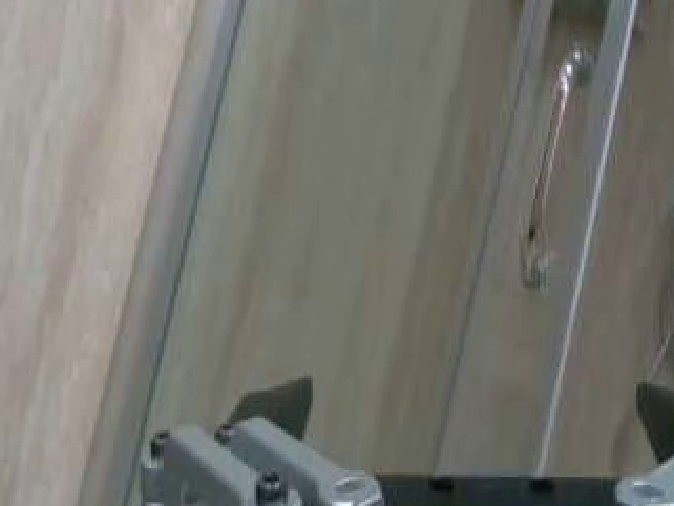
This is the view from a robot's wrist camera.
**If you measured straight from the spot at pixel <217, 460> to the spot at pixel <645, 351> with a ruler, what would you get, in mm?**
Approximately 1214 millimeters.

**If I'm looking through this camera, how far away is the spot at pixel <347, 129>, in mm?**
Approximately 645 millimeters.

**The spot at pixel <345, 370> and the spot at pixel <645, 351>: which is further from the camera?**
The spot at pixel <645, 351>.

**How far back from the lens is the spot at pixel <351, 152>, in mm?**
Approximately 640 millimeters.

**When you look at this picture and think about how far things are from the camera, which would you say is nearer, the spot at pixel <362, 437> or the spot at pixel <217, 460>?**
The spot at pixel <217, 460>.

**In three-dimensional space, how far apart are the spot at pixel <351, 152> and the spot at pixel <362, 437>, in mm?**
Approximately 192 millimeters.

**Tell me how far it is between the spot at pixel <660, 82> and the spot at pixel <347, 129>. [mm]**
Approximately 856 millimeters.

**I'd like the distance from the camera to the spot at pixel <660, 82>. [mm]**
Approximately 1229 millimeters.

